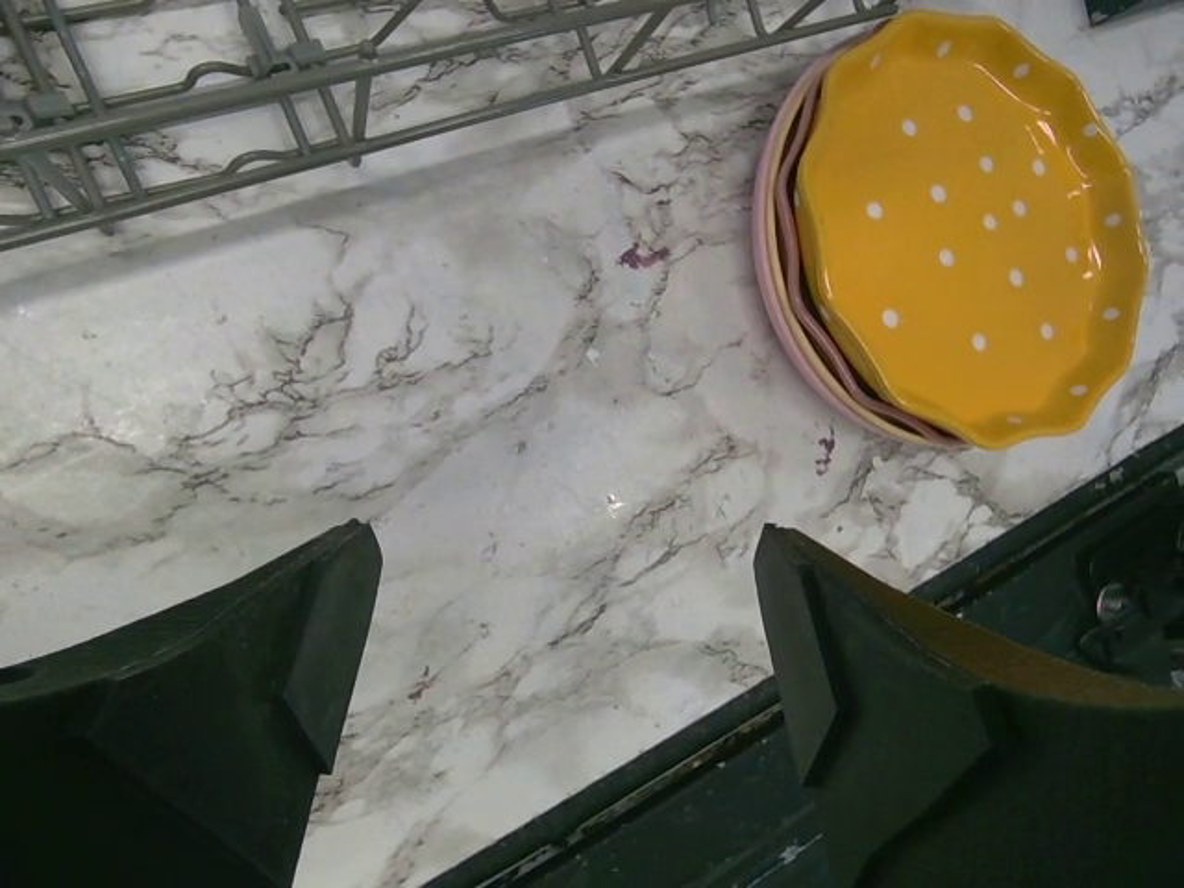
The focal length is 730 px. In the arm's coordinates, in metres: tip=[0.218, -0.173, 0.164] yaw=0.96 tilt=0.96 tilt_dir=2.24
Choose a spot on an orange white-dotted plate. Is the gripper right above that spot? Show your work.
Orange white-dotted plate: at (972, 239)
Going straight down, the gripper lands at: (435, 510)
Gap right in the picture ~ 0.233 m
Gap up in the picture ~ 0.123 m
Picture right, in the arm's axes = (cos(yaw), sin(yaw)) = (cos(0.96), sin(0.96)) = (0.574, 0.819)
Picture up, in the arm's axes = (-sin(yaw), cos(yaw)) = (-0.819, 0.574)
Move = gap right * picture right + gap up * picture up = 0.233 * (0.574, 0.819) + 0.123 * (-0.819, 0.574) = (0.033, 0.261) m
New position = tip + move = (0.218, -0.173) + (0.033, 0.261) = (0.251, 0.088) m
Length of the move = sqrt(0.033**2 + 0.261**2) = 0.263 m
Lined up (within 0.02 m)? 0.263 >= 0.02, so no
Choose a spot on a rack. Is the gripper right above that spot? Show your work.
Rack: at (71, 165)
Going straight down, the gripper lands at: (435, 510)
Gap right in the picture ~ -0.124 m
Gap up in the picture ~ 0.118 m
Picture right, in the arm's axes = (cos(yaw), sin(yaw)) = (cos(0.96), sin(0.96)) = (0.574, 0.819)
Picture up, in the arm's axes = (-sin(yaw), cos(yaw)) = (-0.819, 0.574)
Move = gap right * picture right + gap up * picture up = -0.124 * (0.574, 0.819) + 0.118 * (-0.819, 0.574) = (-0.168, -0.034) m
New position = tip + move = (0.218, -0.173) + (-0.168, -0.034) = (0.050, -0.207) m
Length of the move = sqrt((-0.168)**2 + (-0.034)**2) = 0.171 m
Lined up (within 0.02 m)? 0.171 >= 0.02, so no
